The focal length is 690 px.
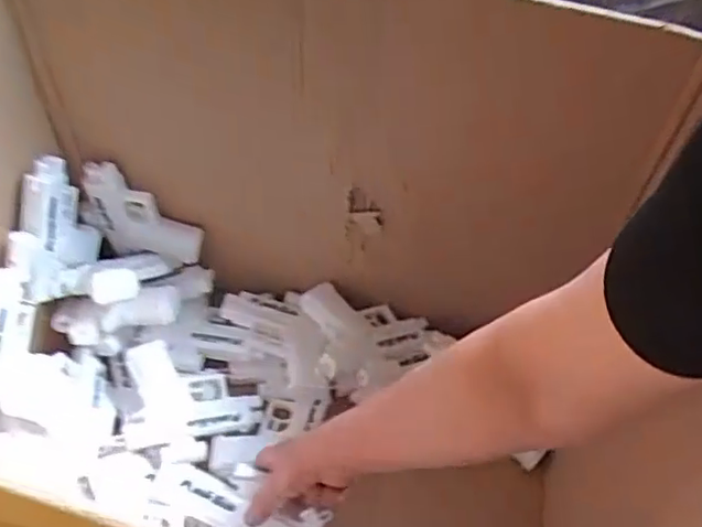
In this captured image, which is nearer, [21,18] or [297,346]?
[21,18]

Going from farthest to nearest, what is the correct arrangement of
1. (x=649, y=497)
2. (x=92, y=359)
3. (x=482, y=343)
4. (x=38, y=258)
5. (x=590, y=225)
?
(x=590, y=225), (x=92, y=359), (x=38, y=258), (x=649, y=497), (x=482, y=343)

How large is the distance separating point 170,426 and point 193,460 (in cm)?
4.3

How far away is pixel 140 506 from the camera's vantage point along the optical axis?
69.3 centimetres

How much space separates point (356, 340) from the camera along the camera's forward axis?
759 millimetres

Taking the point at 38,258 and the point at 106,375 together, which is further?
the point at 106,375

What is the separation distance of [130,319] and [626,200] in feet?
2.14

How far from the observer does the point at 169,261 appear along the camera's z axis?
2.615ft

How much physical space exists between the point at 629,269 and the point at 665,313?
0.03 metres

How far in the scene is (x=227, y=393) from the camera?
2.485 feet

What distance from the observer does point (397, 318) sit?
0.81 m

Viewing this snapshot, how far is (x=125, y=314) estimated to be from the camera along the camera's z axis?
2.383ft

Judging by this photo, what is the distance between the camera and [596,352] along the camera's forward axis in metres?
0.36

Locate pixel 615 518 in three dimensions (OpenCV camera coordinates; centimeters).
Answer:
(17.9, 17.3, 46.7)

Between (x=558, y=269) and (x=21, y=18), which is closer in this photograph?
(x=21, y=18)

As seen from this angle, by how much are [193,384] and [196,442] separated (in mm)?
62

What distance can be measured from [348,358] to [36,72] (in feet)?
1.36

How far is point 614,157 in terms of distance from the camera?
864mm

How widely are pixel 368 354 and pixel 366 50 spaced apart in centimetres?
31.8

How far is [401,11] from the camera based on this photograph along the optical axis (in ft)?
1.90

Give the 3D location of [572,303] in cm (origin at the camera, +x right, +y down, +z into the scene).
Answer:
(11.7, 2.1, 36.5)

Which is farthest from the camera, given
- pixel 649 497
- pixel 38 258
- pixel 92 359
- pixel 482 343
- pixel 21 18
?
pixel 92 359

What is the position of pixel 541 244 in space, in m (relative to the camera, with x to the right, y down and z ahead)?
(0.260, -0.026, 0.940)
